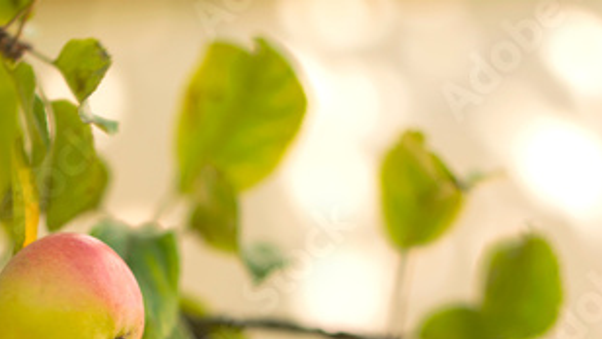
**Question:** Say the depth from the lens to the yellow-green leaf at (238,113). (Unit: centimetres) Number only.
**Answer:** 54.7

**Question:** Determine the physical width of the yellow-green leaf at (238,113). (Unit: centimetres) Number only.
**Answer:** 4.4

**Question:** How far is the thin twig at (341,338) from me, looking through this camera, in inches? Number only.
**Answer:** 20.5

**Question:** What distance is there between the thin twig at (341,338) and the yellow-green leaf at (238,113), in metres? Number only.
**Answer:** 0.096

